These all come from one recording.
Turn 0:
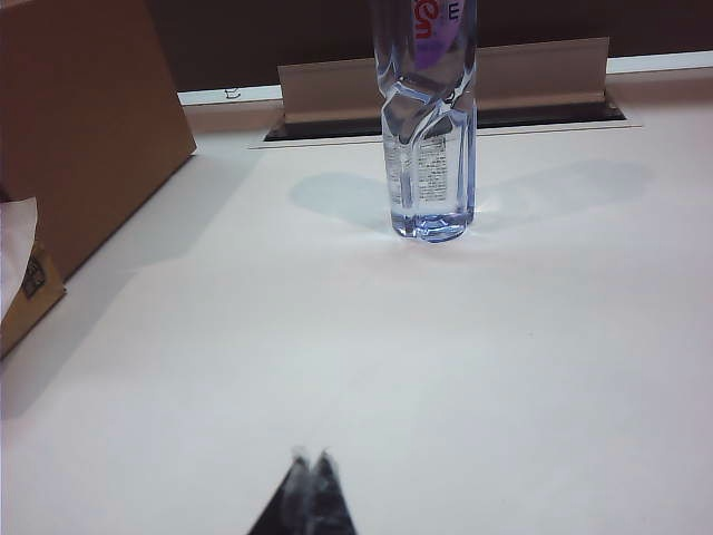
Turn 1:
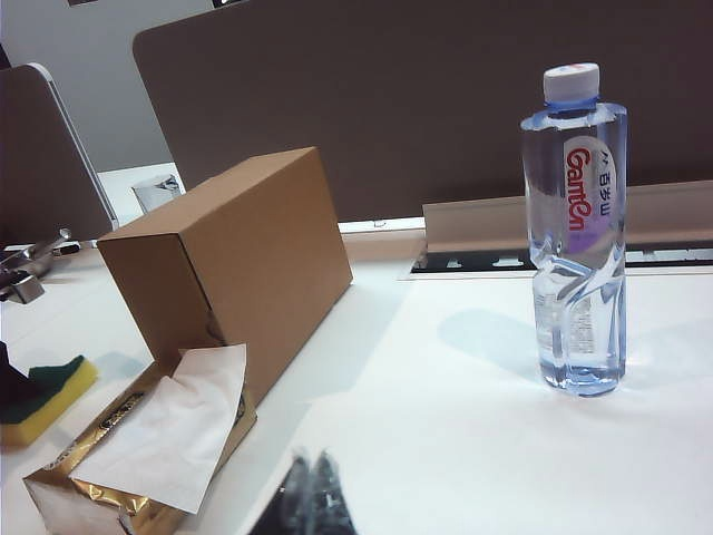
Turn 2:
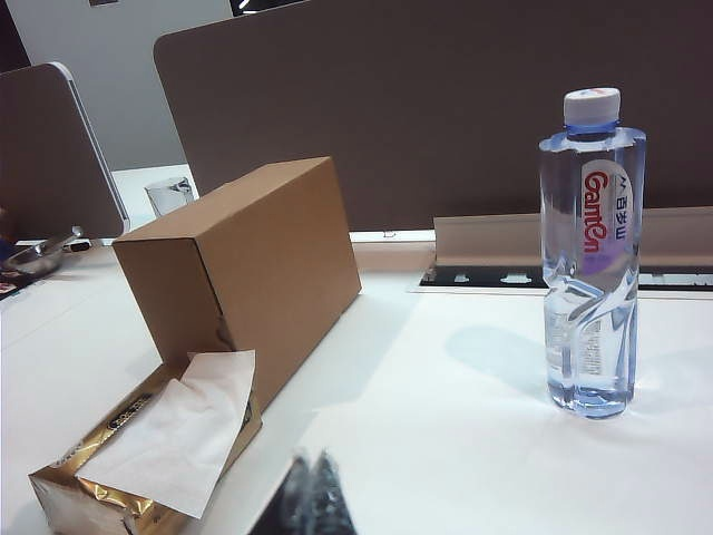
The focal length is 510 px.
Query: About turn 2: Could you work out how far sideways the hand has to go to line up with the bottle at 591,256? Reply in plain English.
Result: Probably 15.1 centimeters right.
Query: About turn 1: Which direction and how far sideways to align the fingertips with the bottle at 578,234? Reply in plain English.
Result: 14.3 centimeters right, more or less.
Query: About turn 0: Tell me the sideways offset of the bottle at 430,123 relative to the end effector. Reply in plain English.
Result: 4.6 centimeters right, more or less.
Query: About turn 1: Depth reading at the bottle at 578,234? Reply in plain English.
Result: Estimated at 32.6 centimeters.
